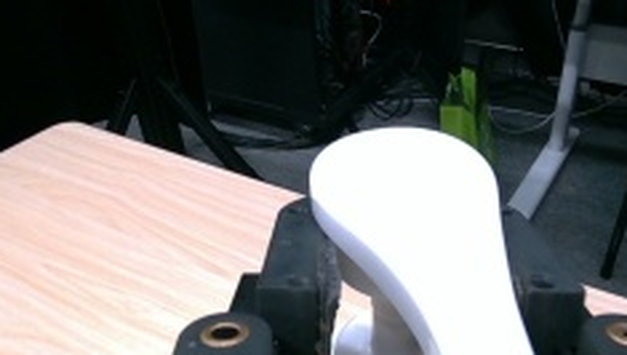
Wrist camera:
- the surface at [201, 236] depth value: 0.493 m
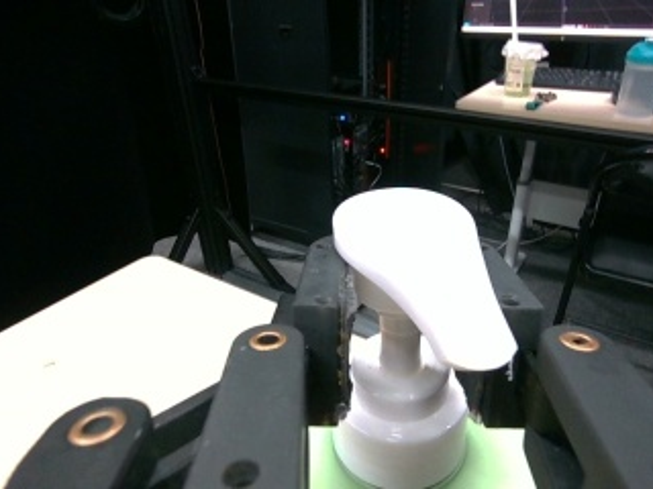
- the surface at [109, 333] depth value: 0.575 m
